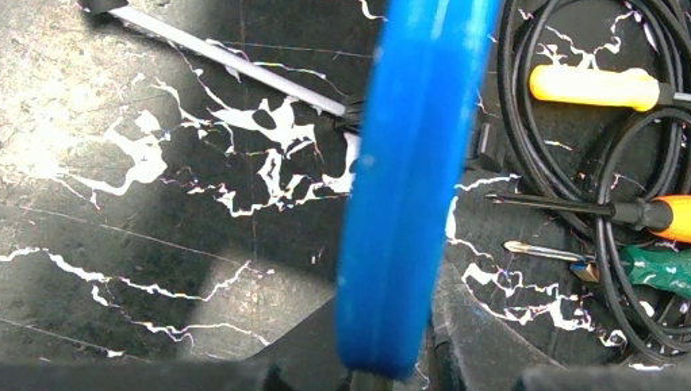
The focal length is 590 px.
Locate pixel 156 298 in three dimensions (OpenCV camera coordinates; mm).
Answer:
(-65, 36, 213)

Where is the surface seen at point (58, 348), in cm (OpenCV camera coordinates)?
(-9.1, 4.9, 20.0)

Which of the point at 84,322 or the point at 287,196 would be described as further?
the point at 287,196

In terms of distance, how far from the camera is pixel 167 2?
215mm

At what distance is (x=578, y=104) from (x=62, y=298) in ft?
0.82

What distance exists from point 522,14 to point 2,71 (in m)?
0.22

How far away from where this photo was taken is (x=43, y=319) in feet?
0.65

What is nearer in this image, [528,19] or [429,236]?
[429,236]

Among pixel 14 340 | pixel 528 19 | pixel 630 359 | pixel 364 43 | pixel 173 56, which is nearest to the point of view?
pixel 14 340

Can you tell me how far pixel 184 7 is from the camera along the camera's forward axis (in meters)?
0.22

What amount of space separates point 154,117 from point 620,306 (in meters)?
0.23

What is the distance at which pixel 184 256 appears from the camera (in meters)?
0.22

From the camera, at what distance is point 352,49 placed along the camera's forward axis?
0.24m

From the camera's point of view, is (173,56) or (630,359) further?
(630,359)

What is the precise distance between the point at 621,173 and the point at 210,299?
0.759 feet

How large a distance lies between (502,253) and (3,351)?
0.656ft

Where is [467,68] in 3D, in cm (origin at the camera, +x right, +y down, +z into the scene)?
(1.1, -1.1, 5.2)

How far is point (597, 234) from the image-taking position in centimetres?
28.0

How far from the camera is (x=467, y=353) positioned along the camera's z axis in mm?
78

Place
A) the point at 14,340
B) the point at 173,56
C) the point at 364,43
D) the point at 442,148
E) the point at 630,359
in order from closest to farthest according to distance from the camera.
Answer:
the point at 442,148 < the point at 14,340 < the point at 173,56 < the point at 364,43 < the point at 630,359

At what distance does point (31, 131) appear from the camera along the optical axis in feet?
0.65

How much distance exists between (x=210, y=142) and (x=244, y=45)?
0.04m

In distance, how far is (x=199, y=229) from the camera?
0.22m
